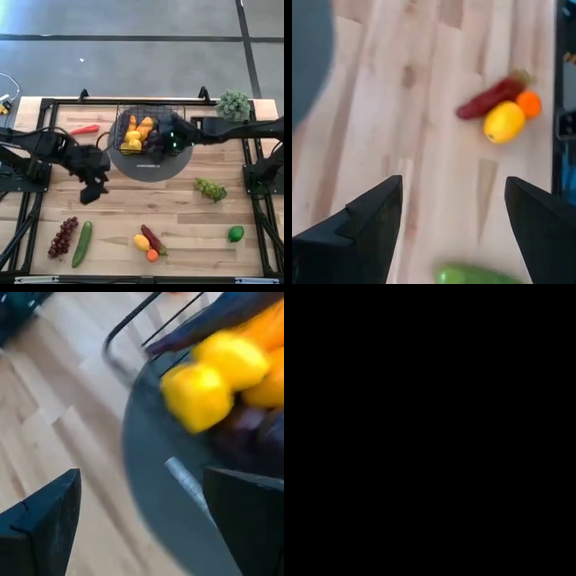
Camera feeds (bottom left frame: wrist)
Q1. I want to touch the eggplant at column 217, row 320. How should I move, in my own frame? (Unit: cm) Roughly is fine.
A1. Right 8 centimeters, up 7 centimeters and forward 18 centimeters.

